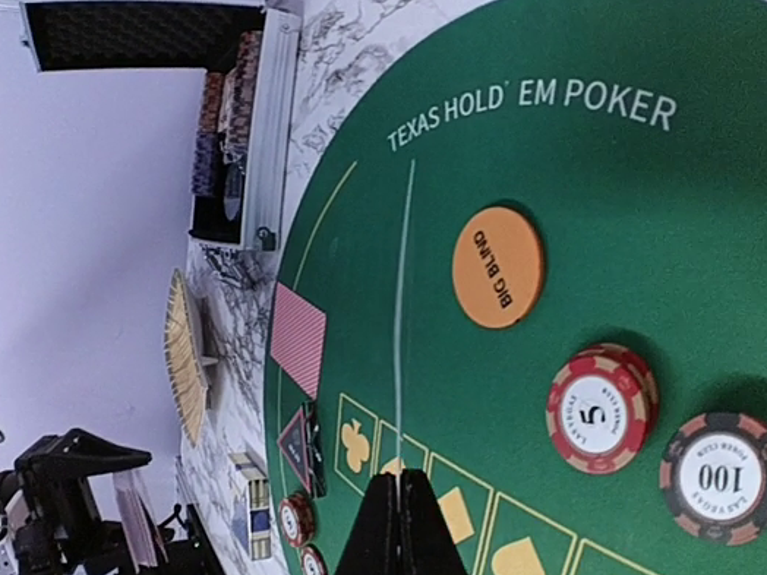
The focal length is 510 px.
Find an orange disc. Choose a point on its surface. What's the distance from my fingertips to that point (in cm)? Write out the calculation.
Where the fingertips would meet: pixel (399, 494), depth ≈ 9.4 cm
Orange disc: pixel (498, 268), depth ≈ 19.8 cm
Forward = object depth - fingertip depth = 19.8 - 9.4 = 10.4 cm
Right of the fingertips ≈ 4.1 cm
Down from the fingertips ≈ -4.0 cm
Total distance = √(forward² + right² + down²) = √(10.4² + 4.1² + (-4.0)²) = 11.9 cm
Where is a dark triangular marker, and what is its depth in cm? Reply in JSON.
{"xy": [293, 444], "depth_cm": 33.4}
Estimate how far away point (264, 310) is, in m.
0.426
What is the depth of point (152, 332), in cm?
73.7
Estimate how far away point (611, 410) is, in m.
0.144
